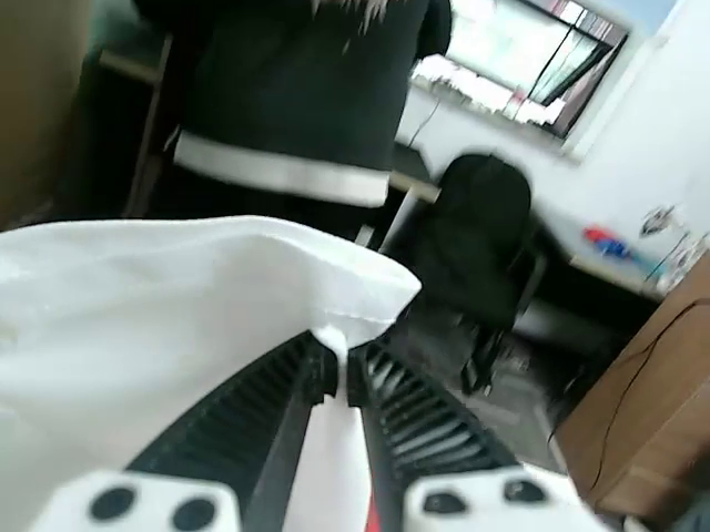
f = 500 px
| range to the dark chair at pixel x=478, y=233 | 201.5 cm |
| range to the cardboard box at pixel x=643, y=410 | 169.9 cm |
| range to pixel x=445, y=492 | 7.6 cm |
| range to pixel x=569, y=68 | 191.2 cm |
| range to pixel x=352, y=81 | 71.5 cm |
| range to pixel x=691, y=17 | 176.4 cm |
